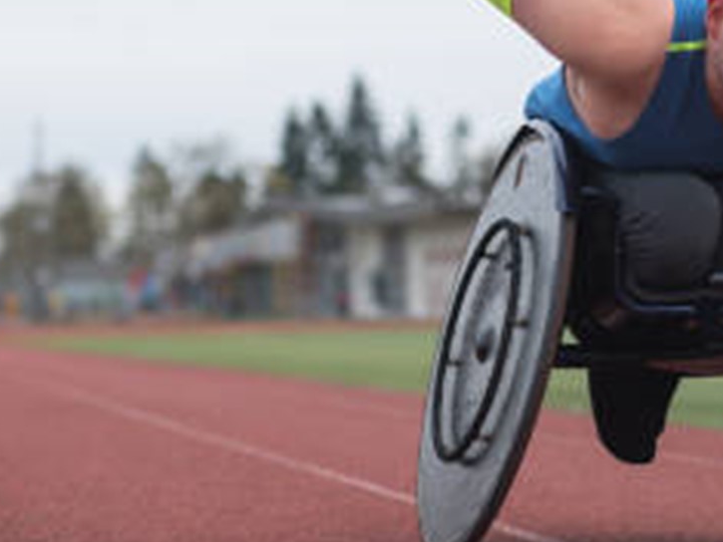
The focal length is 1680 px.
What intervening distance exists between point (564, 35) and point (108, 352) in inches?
1384

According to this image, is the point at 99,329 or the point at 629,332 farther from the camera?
the point at 99,329

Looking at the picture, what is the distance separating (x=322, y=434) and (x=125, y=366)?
17.4 metres

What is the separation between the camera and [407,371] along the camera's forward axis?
25.0 meters

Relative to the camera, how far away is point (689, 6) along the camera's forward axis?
448 cm

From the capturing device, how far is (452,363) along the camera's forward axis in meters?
5.68

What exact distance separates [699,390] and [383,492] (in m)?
10.7

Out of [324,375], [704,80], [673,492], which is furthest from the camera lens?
[324,375]

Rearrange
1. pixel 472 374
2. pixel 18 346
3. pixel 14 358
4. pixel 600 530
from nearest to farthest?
pixel 472 374, pixel 600 530, pixel 14 358, pixel 18 346

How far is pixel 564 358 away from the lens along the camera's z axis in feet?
17.4

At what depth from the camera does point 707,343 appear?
4975 millimetres

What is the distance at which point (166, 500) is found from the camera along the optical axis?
7.91 metres

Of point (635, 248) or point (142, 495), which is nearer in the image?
point (635, 248)

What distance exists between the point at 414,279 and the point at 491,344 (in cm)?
6005

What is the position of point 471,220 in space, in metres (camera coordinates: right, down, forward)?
(4.06, -1.86, 62.03)

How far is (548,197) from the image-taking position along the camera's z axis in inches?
193

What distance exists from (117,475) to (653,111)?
5.44 meters

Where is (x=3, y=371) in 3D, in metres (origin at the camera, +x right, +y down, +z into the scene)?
(-5.61, 1.57, 27.36)

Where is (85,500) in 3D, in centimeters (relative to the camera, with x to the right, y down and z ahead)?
(-126, 106, 797)

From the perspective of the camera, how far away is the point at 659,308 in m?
4.85

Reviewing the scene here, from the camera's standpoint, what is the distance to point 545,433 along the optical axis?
483 inches

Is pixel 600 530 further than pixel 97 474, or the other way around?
pixel 97 474

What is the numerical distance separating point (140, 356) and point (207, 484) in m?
27.4
